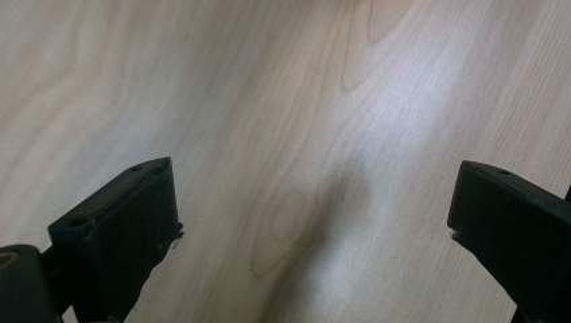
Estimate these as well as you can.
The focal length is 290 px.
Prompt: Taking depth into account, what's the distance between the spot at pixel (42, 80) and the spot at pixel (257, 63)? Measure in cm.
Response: Straight line: 9.9 cm.

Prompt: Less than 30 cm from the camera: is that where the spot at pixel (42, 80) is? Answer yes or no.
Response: yes

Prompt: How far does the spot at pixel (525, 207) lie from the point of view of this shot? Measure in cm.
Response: The spot at pixel (525, 207) sits about 6.7 cm away.

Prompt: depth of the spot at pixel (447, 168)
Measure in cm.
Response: 14.4 cm or so.

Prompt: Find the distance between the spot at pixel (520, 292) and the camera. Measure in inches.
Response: Roughly 2.8 in from the viewpoint.

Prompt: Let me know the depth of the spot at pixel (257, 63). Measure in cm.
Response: 14.0 cm or so.

